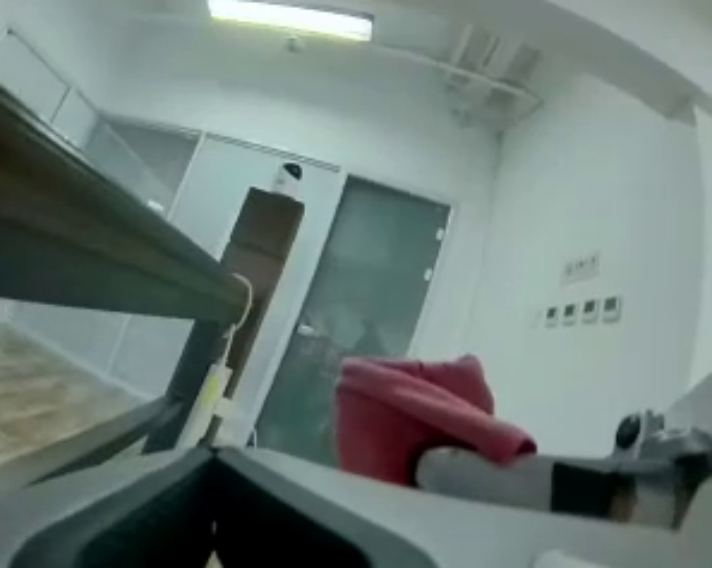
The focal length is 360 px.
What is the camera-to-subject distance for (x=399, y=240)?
2.723 meters

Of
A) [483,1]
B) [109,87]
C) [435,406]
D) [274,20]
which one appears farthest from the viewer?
[109,87]

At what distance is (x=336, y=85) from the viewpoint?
9.185 feet

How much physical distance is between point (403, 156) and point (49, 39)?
9.339 ft

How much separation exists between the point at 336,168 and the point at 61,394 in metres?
2.451

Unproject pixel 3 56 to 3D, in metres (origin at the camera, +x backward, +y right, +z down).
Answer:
(-1.422, -2.241, -1.653)

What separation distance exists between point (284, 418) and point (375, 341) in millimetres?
830

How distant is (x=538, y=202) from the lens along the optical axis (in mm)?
2175

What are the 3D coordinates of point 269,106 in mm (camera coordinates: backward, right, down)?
(-2703, -616, -1437)

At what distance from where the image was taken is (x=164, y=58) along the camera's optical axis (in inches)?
103.25

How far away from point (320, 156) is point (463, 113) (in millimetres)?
1209

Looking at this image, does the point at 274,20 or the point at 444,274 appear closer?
the point at 274,20

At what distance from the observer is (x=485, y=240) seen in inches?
107.88

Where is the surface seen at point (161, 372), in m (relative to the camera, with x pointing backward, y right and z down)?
(-2.340, -1.373, 0.676)

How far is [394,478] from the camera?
14.2 centimetres

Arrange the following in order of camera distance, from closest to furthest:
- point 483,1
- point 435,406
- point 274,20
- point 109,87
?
point 435,406 < point 483,1 < point 274,20 < point 109,87

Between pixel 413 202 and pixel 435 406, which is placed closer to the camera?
pixel 435 406

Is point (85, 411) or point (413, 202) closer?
point (85, 411)

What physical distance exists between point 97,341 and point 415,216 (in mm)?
2599

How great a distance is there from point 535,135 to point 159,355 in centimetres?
299.7

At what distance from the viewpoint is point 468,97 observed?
2829mm

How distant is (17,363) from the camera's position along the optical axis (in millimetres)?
1581

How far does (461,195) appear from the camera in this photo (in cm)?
278.7
